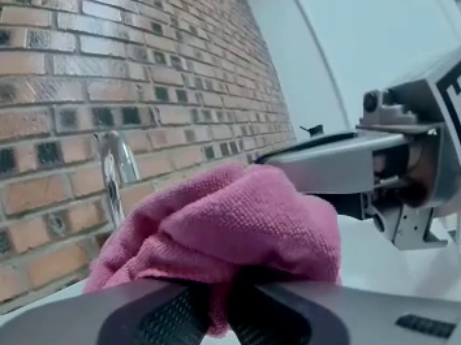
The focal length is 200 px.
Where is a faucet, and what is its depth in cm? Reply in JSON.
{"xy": [117, 162], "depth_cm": 20.0}
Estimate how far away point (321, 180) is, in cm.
11.0
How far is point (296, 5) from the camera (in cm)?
121.7
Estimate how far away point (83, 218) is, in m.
0.315
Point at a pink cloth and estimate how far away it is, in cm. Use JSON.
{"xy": [233, 216], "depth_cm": 8.1}
